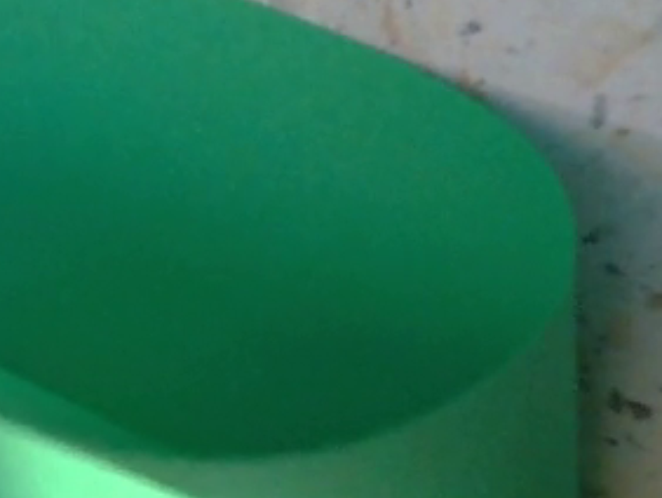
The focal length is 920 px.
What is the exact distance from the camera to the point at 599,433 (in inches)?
2.72

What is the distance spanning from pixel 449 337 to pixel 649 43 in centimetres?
2.6

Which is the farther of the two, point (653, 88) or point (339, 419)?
point (339, 419)

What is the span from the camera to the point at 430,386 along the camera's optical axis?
0.076m

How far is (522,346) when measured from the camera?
2.74 inches

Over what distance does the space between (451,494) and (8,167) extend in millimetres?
62

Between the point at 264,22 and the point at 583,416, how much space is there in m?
0.040

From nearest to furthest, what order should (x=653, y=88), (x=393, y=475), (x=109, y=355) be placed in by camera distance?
1. (x=653, y=88)
2. (x=393, y=475)
3. (x=109, y=355)

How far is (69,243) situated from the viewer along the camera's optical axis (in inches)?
3.99

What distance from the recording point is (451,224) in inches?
2.76

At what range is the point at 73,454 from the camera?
0.379 feet

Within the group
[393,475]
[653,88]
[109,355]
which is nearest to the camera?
[653,88]

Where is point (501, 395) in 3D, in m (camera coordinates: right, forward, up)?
(0.013, 0.072, -0.011)

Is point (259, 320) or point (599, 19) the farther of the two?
point (259, 320)

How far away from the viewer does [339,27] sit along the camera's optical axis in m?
0.072

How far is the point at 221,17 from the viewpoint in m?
0.078

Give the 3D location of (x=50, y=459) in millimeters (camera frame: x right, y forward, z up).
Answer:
(-38, 121, -29)

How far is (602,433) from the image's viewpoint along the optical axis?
0.069 m

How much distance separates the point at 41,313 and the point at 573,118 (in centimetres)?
7.1

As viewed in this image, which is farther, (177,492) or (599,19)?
(177,492)

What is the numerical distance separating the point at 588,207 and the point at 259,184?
0.029 m

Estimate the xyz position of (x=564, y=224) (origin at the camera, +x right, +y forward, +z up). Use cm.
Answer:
(1.6, 6.5, 0.2)
